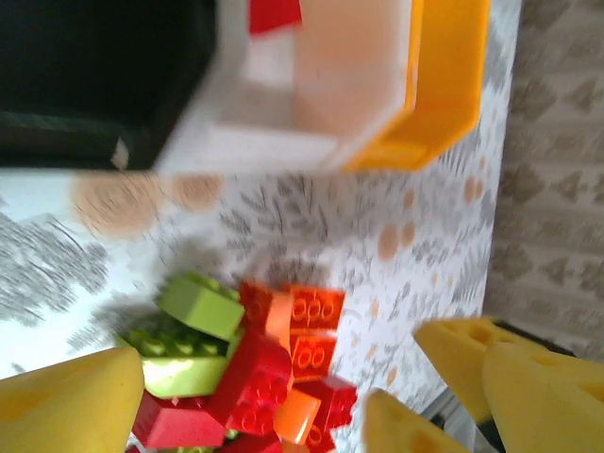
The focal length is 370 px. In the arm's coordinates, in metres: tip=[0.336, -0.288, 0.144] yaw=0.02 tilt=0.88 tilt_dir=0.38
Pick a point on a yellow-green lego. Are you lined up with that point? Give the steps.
Yellow-green lego: at (193, 299)
Spot straight below the gripper: (115, 270)
Gap right in the picture ~ 0.025 m
Gap up in the picture ~ -0.015 m
Picture right, in the arm's axes = (cos(yaw), sin(yaw)) = (cos(0.02), sin(0.02)) = (1.000, 0.020)
Picture up, in the arm's axes = (-sin(yaw), cos(yaw)) = (-0.020, 1.000)
Move = gap right * picture right + gap up * picture up = 0.025 * (1.000, 0.020) + (-0.015) * (-0.020, 1.000) = (0.025, -0.014) m
Target = tip + move = (0.336, -0.288) + (0.025, -0.014) = (0.361, -0.302) m
Distance to move = sqrt(0.025**2 + (-0.014)**2) = 0.029 m
Lined up (within 0.02 m)? 0.029 >= 0.02, so no
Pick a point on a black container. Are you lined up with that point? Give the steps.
Black container: at (97, 73)
Spot straight below the gripper: (115, 270)
Gap right in the picture ~ -0.002 m
Gap up in the picture ~ 0.089 m
Picture right, in the arm's axes = (cos(yaw), sin(yaw)) = (cos(0.02), sin(0.02)) = (1.000, 0.020)
Picture up, in the arm's axes = (-sin(yaw), cos(yaw)) = (-0.020, 1.000)
Move = gap right * picture right + gap up * picture up = -0.002 * (1.000, 0.020) + 0.089 * (-0.020, 1.000) = (-0.004, 0.089) m
Target = tip + move = (0.336, -0.288) + (-0.004, 0.089) = (0.332, -0.199) m
Distance to move = sqrt((-0.004)**2 + 0.089**2) = 0.089 m
Lined up (within 0.02 m)? 0.089 >= 0.02, so no
